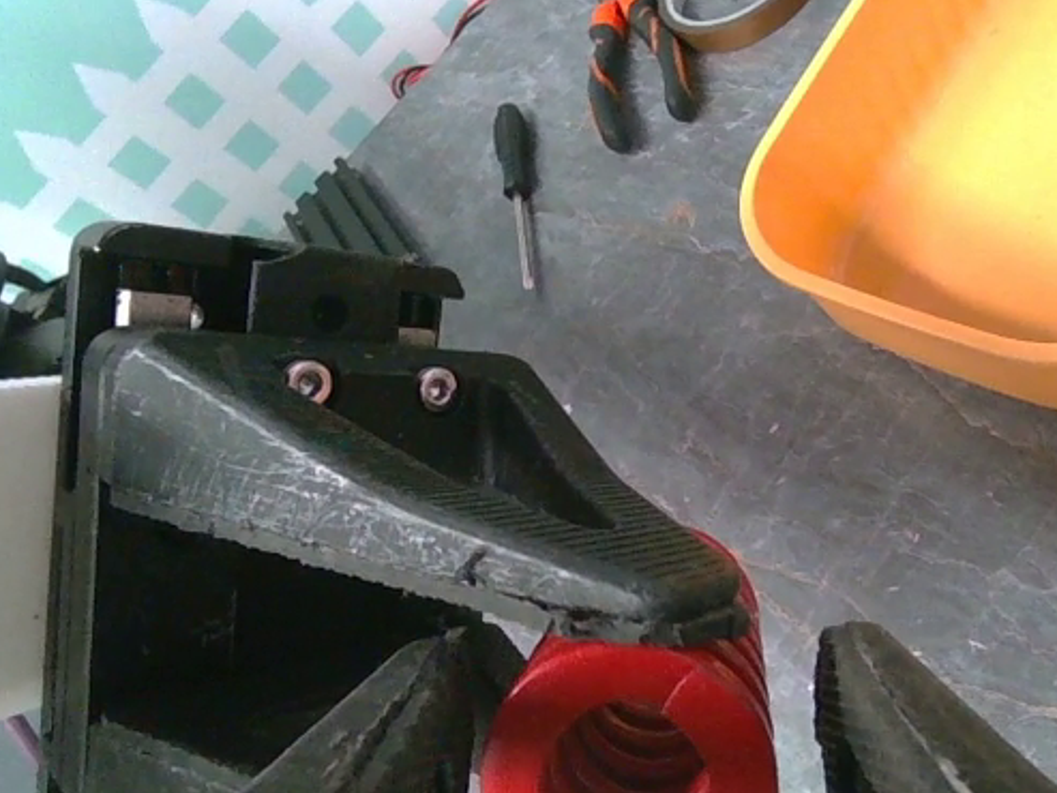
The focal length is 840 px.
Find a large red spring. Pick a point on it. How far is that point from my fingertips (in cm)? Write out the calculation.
Where the fingertips would meet: at (623, 673), depth ≈ 9.6 cm
Large red spring: at (627, 744), depth ≈ 9.0 cm
Forward = object depth − fingertip depth = 9.0 − 9.6 = -0.6 cm
Right of the fingertips ≈ 0.0 cm
Down from the fingertips ≈ 0.6 cm
Distance = √(forward² + right² + down²) = √((-0.6)² + 0.0² + 0.6²) = 0.8 cm
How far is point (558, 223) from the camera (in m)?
0.451
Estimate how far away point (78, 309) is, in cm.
12.3
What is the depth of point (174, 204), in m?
0.619
